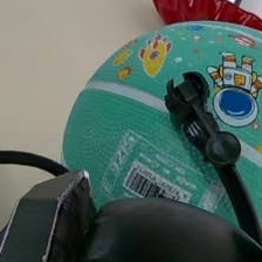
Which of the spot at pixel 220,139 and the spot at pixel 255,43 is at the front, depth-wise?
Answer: the spot at pixel 220,139
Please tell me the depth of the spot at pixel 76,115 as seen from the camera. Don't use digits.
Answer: twenty-six centimetres
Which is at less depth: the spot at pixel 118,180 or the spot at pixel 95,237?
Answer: the spot at pixel 95,237
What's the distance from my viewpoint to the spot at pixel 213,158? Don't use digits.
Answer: eighteen centimetres
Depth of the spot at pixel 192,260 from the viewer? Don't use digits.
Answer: seven centimetres
